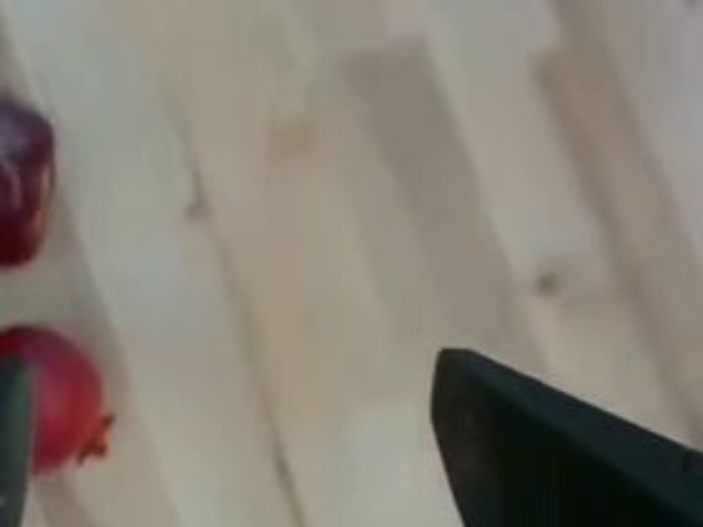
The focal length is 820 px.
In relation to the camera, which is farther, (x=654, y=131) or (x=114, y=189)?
(x=654, y=131)

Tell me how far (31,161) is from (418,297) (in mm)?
135

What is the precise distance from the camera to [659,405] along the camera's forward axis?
296 millimetres

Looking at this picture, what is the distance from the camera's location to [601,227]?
294mm

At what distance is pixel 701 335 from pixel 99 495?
0.208 m

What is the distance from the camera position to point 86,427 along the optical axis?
0.795ft

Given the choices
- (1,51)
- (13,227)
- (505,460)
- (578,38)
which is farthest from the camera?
(578,38)

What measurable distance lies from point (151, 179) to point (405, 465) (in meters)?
0.129

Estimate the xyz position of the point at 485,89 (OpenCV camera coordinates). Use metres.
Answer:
(0.043, -0.059, 0.290)

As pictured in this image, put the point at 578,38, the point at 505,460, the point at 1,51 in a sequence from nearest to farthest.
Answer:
the point at 505,460
the point at 1,51
the point at 578,38

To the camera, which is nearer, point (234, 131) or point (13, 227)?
point (13, 227)

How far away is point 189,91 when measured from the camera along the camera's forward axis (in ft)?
0.905

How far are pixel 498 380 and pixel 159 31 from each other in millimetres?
215

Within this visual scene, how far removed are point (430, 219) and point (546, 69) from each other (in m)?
0.064

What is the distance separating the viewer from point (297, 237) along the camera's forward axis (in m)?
0.280

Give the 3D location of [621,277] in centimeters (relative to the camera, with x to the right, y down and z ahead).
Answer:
(8.7, 0.5, 29.5)

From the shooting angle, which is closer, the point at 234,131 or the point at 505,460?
the point at 505,460

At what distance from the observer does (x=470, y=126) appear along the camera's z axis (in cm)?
28.9

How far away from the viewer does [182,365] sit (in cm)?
27.4

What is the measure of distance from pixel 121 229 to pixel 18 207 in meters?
0.052

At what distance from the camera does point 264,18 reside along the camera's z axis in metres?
0.280

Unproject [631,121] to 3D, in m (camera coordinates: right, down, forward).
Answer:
(0.090, -0.047, 0.296)

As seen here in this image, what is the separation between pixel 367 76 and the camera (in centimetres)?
28.4
